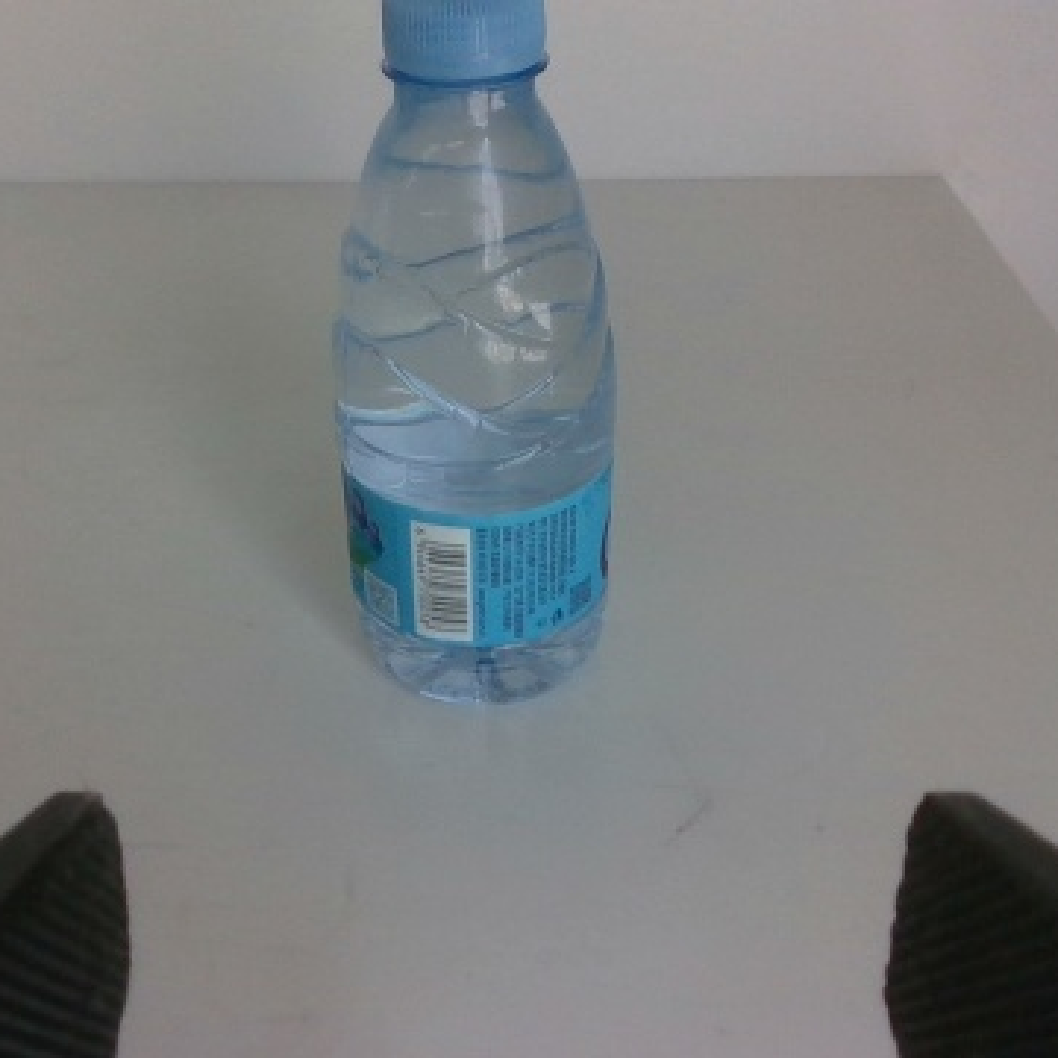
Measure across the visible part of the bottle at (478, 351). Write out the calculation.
Actual size ≈ 6.1 cm
Endpoints: (336, 351), (612, 351)
Apparent size = 612 − 336 = 276 px
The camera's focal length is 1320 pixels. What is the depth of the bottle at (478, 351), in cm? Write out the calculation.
Depth = focal length × actual size ÷ apparent size = 1320 × 6.1 ÷ 276 = 29.2 cm
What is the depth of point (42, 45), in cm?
58.5
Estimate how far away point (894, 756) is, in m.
0.31
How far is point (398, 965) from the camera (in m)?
0.27
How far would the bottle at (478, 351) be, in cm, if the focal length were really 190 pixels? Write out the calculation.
Depth = focal length × actual size ÷ apparent size = 190 × 6.1 ÷ 276 = 4.2 cm
